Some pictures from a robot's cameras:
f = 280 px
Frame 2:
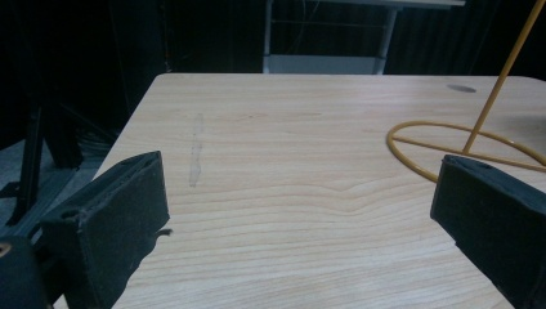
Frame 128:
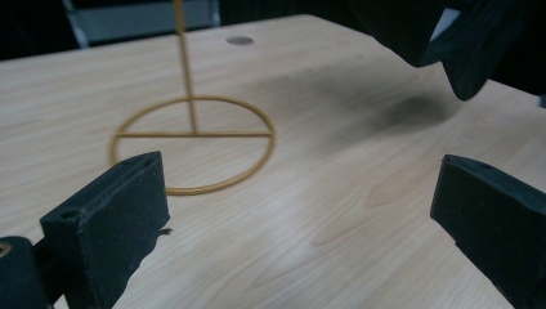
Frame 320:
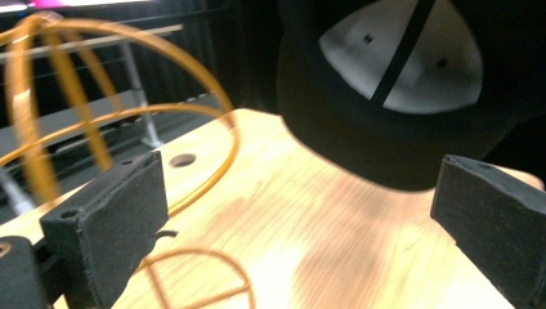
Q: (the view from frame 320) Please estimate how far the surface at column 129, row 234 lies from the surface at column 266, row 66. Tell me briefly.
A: Estimated: 62.5 inches.
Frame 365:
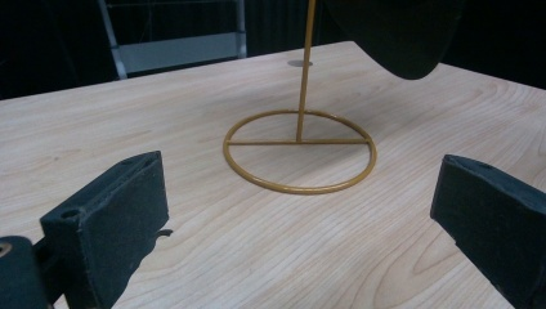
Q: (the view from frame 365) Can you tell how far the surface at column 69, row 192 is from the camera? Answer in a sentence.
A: The camera is 9.3 inches from the surface at column 69, row 192.
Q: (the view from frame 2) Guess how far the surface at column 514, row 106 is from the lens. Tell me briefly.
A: Somewhere near 17.8 inches.
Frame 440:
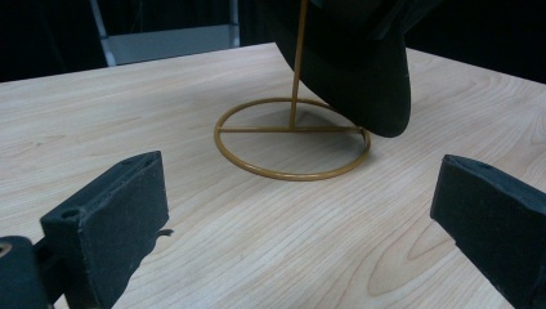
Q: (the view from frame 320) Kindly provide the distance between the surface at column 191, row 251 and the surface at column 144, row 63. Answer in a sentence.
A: It's about 82.9 inches.
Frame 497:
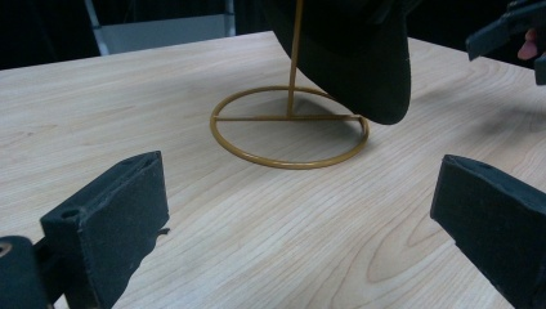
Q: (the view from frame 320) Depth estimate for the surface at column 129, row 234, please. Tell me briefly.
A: Maybe 2.8 inches.
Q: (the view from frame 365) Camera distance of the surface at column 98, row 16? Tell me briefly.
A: Close to 54.9 inches.
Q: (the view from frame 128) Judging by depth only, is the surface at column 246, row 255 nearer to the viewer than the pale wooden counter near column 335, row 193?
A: yes
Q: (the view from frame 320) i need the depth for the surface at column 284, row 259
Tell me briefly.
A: Close to 12.4 inches.
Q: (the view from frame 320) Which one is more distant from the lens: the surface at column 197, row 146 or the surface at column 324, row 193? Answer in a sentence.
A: The surface at column 197, row 146 is further.
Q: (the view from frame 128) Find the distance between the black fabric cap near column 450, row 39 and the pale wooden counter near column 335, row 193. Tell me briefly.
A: Somewhere around 6.2 inches.
